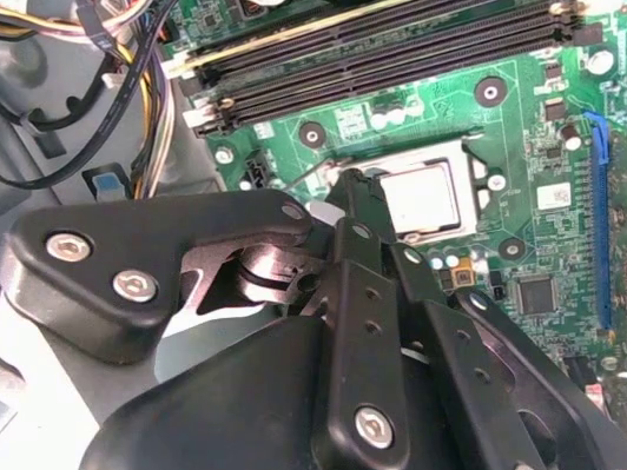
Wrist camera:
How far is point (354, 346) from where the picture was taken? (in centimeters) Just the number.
7.7
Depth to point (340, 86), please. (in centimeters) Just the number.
18.8
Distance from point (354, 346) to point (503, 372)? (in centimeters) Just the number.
4.9
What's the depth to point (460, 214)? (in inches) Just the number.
8.2
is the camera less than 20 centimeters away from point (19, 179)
no
